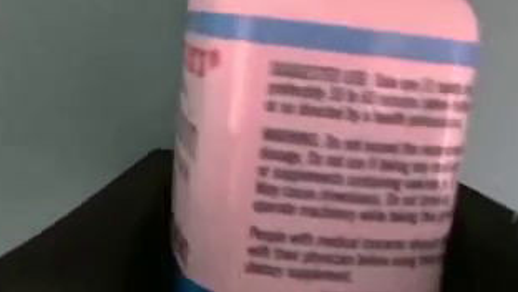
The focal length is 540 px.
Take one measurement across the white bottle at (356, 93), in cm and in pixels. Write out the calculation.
Physical size ≈ 3.8 cm
Opposite edges: (184, 80), (470, 103)
Apparent size = √((470 - 184)² + (103 - 80)²) = 287 px
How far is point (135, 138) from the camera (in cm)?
11.2
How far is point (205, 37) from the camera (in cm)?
7.0
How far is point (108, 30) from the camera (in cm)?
10.5
